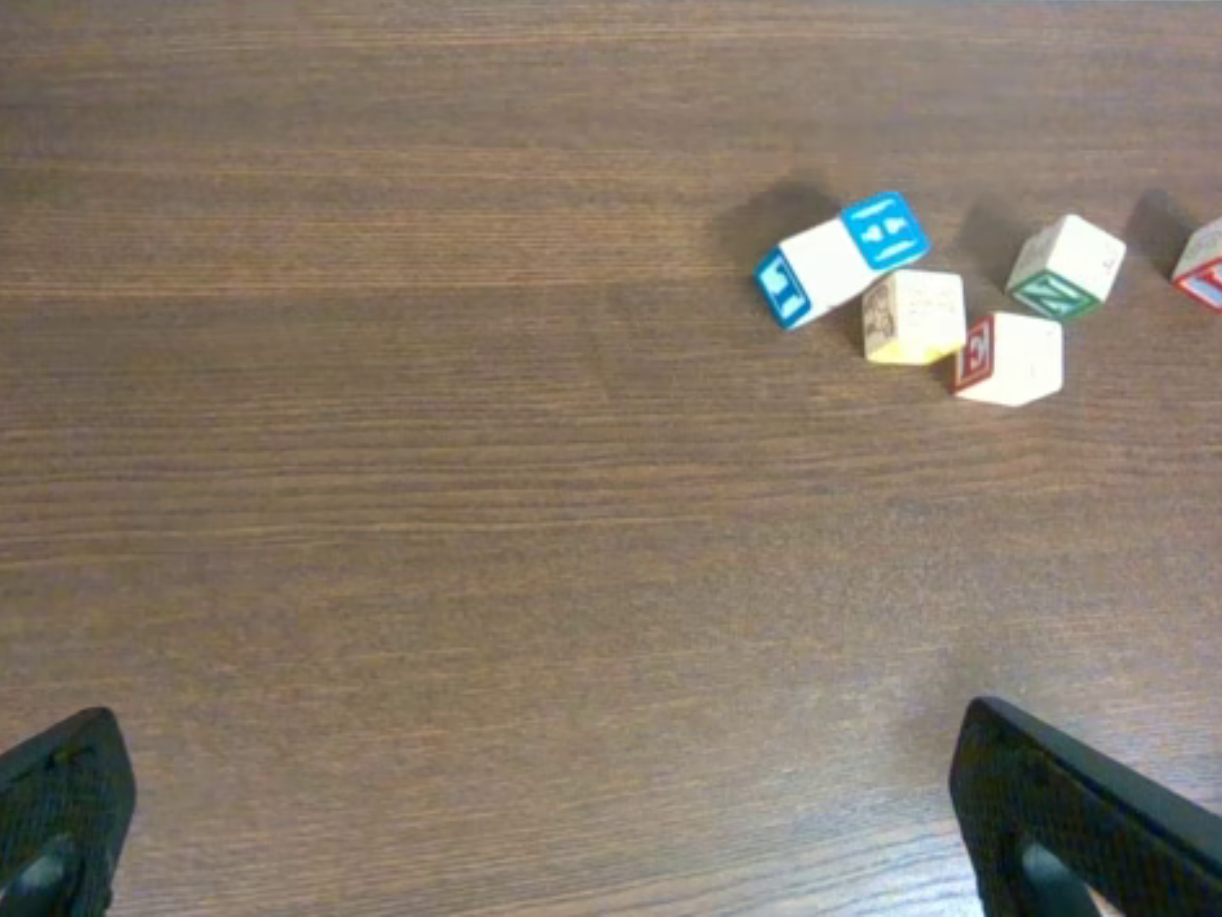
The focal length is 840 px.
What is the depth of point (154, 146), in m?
0.35
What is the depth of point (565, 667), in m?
0.33
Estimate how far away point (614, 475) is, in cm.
34.8
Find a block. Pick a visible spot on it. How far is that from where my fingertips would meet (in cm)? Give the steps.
Where the fingertips would meet: at (540, 750), depth ≈ 9.5 cm
Block: at (824, 265), depth ≈ 34.7 cm
Ahead = object depth - fingertip depth = 34.7 - 9.5 = 25.2 cm
Right of the fingertips ≈ 11.5 cm
Down from the fingertips ≈ -11.1 cm
Total distance = sqrt(ahead^2 + right^2 + down^2) = sqrt(25.2^2 + 11.5^2 + (-11.1)^2) = 29.8 cm
